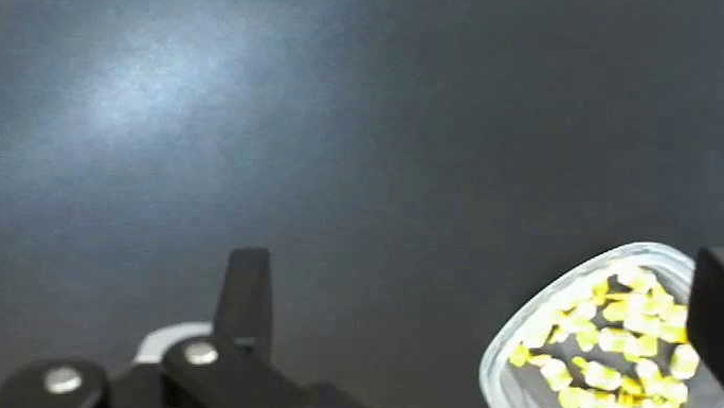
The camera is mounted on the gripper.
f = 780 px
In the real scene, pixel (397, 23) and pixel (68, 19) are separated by 22.1 centimetres, point to point.
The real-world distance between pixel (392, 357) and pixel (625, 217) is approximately 20.0 centimetres.
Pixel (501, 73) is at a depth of 53.4 centimetres.
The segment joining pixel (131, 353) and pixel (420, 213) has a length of 24.5 centimetres.
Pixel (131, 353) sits 58.8 centimetres from the camera.
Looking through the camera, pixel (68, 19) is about 51.8 centimetres away.
